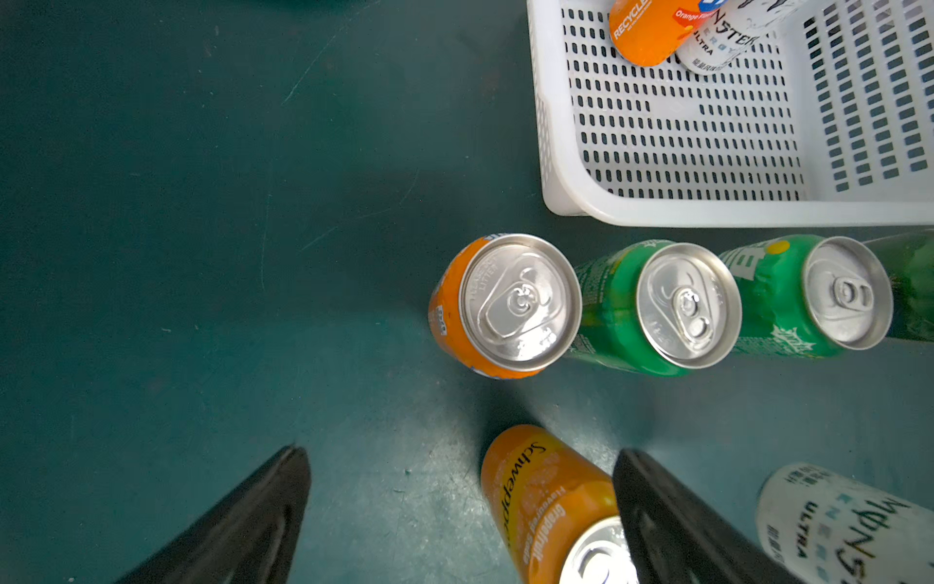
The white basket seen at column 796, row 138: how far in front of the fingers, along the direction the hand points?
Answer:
About 271 millimeters, forward only.
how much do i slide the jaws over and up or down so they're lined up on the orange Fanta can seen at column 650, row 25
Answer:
You'd go 149 millimeters right and 142 millimeters up.
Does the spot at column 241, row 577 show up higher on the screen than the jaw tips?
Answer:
No.
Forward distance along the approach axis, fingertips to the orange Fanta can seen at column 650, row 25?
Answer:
Approx. 253 millimeters.
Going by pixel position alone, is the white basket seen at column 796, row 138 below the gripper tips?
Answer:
No.
